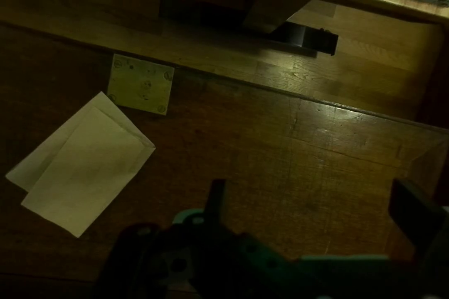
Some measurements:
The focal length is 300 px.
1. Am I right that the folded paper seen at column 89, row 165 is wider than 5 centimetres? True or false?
True
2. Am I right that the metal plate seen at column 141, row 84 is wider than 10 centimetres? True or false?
False
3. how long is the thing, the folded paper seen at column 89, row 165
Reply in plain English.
Along its longest axis, the folded paper seen at column 89, row 165 measures 18.6 centimetres.
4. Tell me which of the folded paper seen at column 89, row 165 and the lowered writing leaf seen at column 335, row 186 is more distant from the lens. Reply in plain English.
Given the folded paper seen at column 89, row 165 and the lowered writing leaf seen at column 335, row 186, the farther one from the lens is the lowered writing leaf.
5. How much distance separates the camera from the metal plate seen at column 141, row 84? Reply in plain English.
The distance between the camera and the metal plate seen at column 141, row 84 comes out to 41.8 centimetres.
